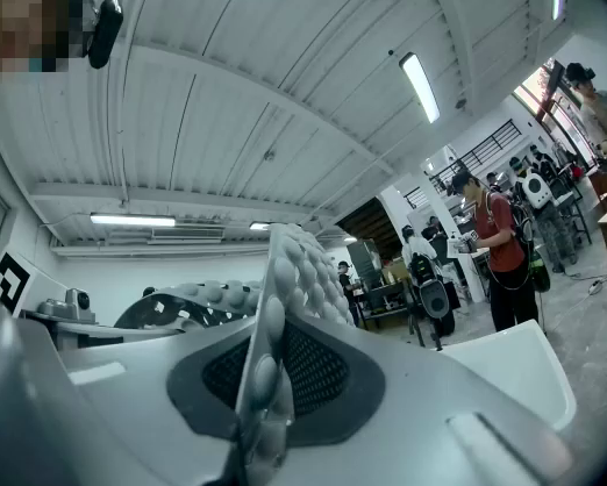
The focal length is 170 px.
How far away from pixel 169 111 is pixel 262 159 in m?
1.154

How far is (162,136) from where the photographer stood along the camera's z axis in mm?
1149

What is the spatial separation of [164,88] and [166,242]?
2.201 metres

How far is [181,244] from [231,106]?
2.299 m

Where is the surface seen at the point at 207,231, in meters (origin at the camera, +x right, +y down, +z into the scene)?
(-1.595, -0.168, 2.663)

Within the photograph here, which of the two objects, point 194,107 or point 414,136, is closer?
point 194,107

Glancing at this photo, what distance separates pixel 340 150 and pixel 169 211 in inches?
102.64

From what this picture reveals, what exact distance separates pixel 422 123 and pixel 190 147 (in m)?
3.180

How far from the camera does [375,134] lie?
2.109m

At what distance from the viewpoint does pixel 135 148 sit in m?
1.092

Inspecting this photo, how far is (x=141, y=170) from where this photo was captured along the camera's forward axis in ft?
4.381

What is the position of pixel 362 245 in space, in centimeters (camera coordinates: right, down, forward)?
(131.7, 7.4, 388.8)

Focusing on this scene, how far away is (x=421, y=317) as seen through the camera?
108.45 inches

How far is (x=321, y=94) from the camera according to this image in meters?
1.371

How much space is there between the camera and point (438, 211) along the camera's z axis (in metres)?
2.545

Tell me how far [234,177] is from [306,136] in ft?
3.397

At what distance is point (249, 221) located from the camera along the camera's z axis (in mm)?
3197

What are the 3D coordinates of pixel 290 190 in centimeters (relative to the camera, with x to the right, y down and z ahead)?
(-20.9, -85.7, 275.1)

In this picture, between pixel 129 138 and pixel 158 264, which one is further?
pixel 158 264

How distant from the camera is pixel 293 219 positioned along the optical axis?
3670 millimetres

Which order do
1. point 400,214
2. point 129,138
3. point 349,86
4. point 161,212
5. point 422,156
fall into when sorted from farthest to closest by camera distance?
point 400,214 > point 422,156 > point 161,212 > point 349,86 > point 129,138

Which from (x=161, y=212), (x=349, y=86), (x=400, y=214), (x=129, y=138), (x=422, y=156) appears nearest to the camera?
(x=129, y=138)

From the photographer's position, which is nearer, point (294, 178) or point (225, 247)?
point (294, 178)
